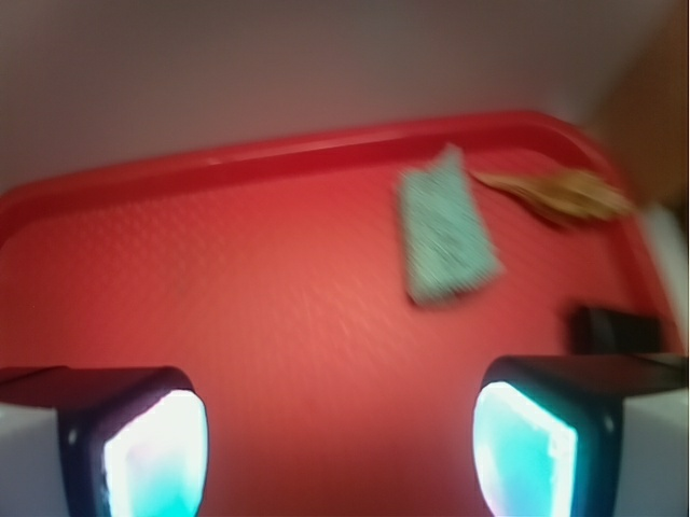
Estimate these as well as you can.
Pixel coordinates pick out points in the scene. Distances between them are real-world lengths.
I want to know how far pixel (368, 283) is from pixel (214, 308).
8.7 cm.

Give the 3D distance separating pixel (342, 307) and pixel (609, 271).
16.4 cm.

Give the 3D distance separating pixel (254, 359) and pixel (555, 345).
16.5 cm.

From this vantage point, how far off is pixel (342, 307)?
19.7 cm.

What depth does the camera see pixel (609, 271) at?
20.4 cm.

Find the distance between pixel (254, 359) and the camera.
18.8 cm.

